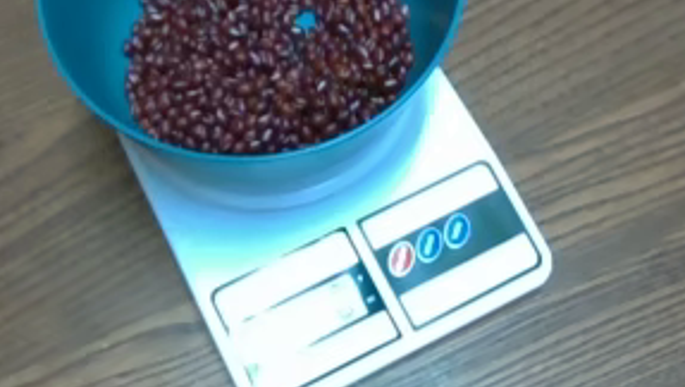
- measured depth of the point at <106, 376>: 0.35 metres
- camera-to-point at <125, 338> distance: 0.35 metres
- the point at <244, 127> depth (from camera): 0.34 metres
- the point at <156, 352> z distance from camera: 0.35 metres
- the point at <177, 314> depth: 0.36 metres
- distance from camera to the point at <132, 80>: 0.35 metres
